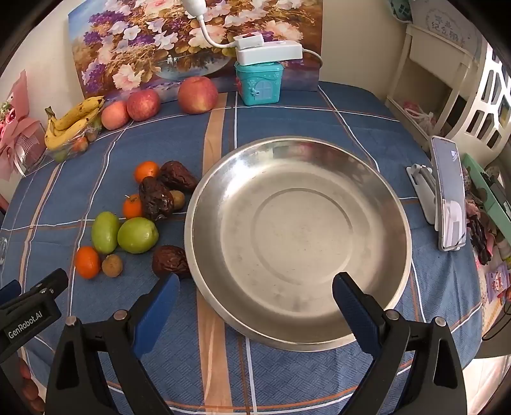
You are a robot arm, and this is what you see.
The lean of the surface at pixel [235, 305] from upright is 30°.
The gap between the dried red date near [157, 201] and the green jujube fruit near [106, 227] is 0.04 m.
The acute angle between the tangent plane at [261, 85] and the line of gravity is 2°.
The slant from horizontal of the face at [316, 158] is 49°.
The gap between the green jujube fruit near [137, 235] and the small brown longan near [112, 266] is 0.01 m.
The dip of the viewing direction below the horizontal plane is 58°.
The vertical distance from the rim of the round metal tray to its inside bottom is 0.03 m.
